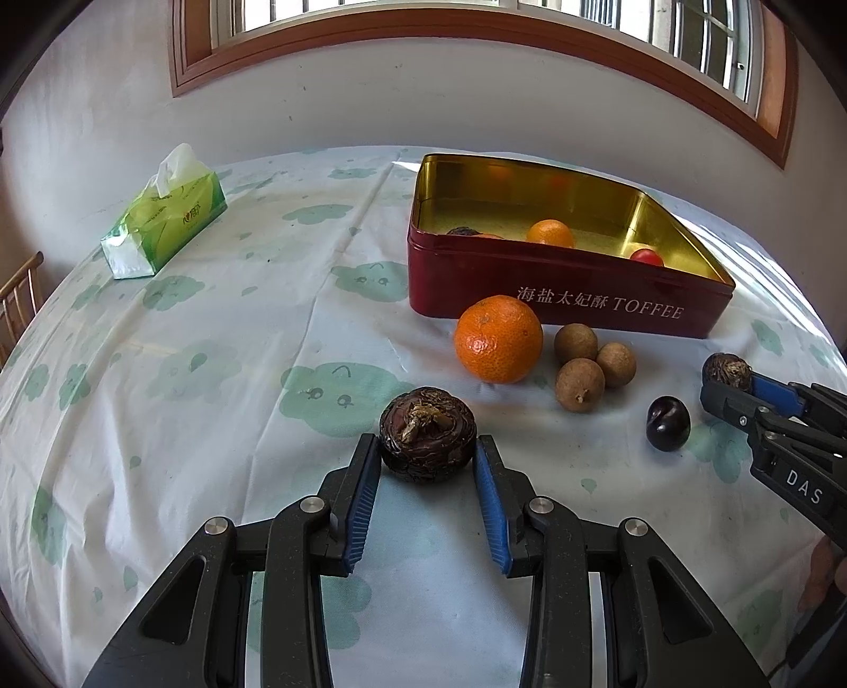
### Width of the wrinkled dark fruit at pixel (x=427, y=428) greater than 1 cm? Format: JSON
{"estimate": true}

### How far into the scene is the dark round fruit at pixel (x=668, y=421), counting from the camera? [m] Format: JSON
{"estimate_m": 0.118}

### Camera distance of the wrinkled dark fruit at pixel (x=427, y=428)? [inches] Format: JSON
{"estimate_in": 4.3}

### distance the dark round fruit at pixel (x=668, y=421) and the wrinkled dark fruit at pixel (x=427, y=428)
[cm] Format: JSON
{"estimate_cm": 11.2}

